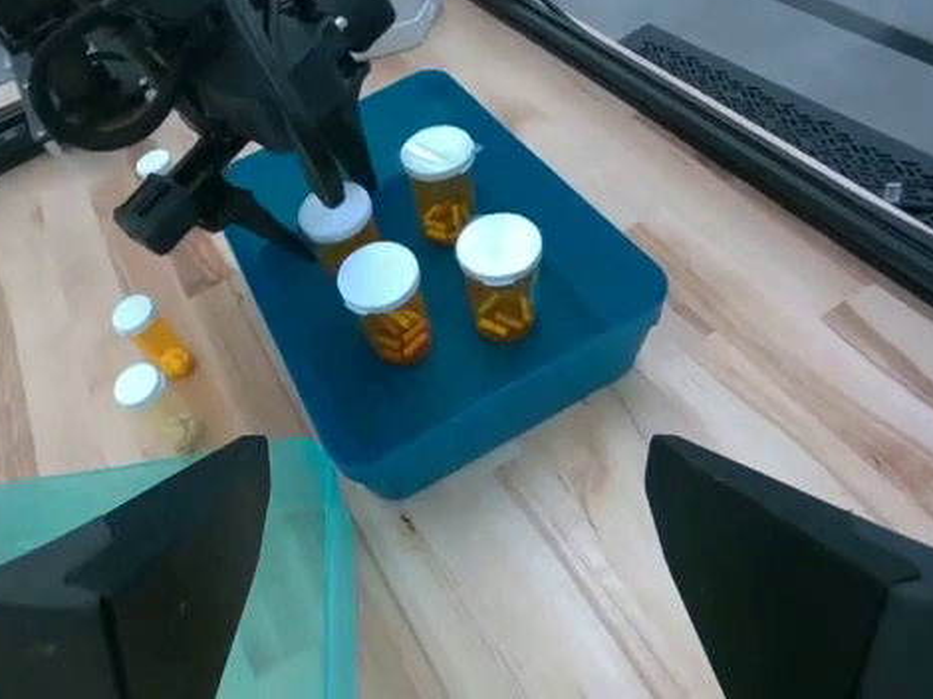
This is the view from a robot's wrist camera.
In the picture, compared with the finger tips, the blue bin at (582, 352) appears higher.
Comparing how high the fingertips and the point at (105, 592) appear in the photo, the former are higher.
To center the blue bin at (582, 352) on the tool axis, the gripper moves 7.8 cm to the right and 5.1 cm down.
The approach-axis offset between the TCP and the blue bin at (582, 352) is 18.7 cm.
